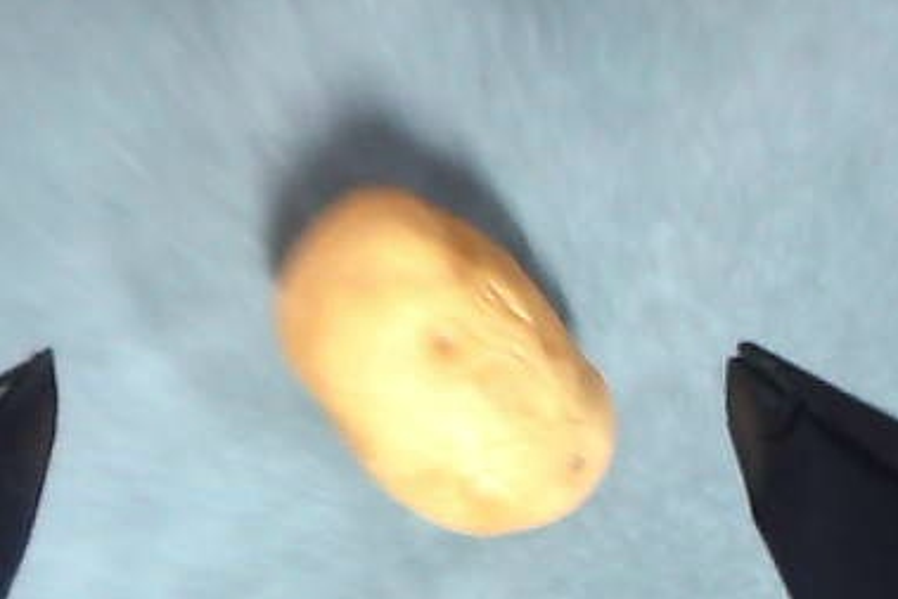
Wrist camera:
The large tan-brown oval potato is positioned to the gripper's right.
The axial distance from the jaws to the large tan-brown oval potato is 9 cm.
